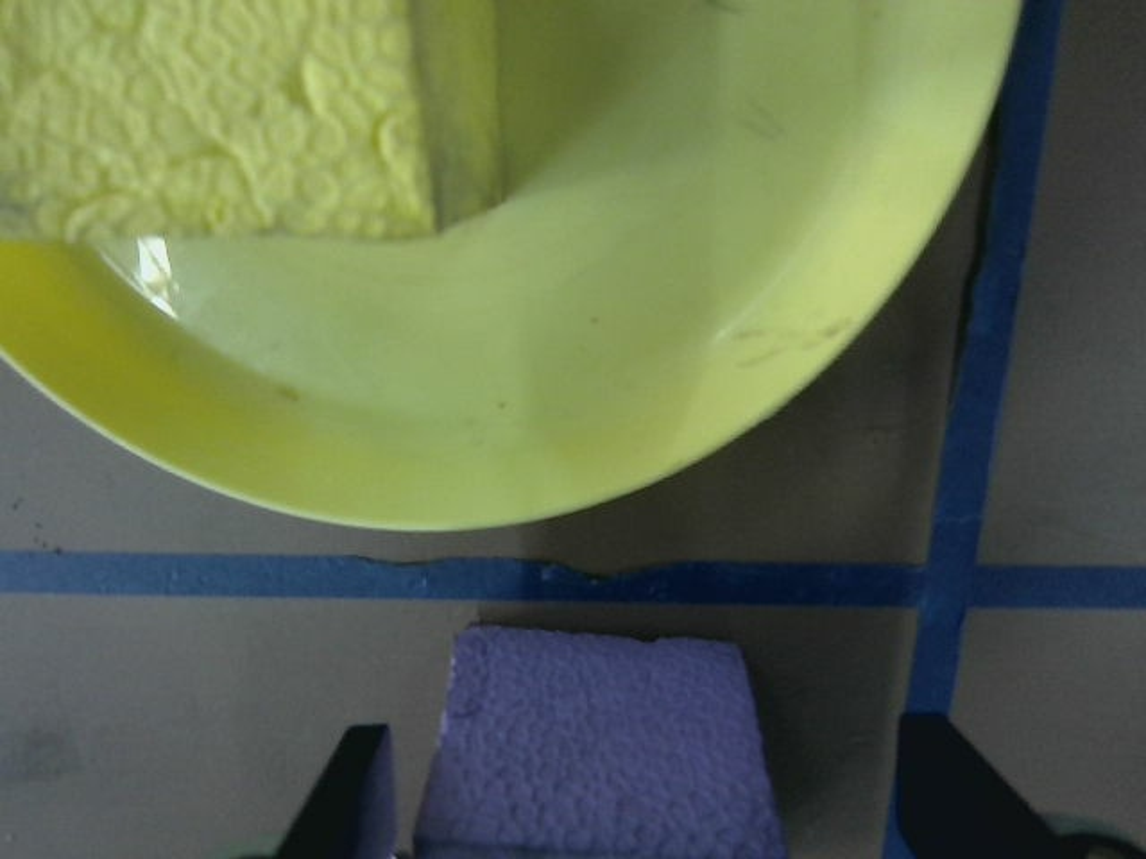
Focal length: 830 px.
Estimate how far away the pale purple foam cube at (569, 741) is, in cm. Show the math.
Physical size ≈ 5.6 cm
Opposite edges: (439, 741), (761, 741)
Size in the image = 761 − 439 = 322 px
Depth = focal length × physical size ÷ size in the image = 830 × 5.6 ÷ 322 = 14.4 cm
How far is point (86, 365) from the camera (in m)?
0.144
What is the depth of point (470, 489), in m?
0.147
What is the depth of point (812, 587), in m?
0.170
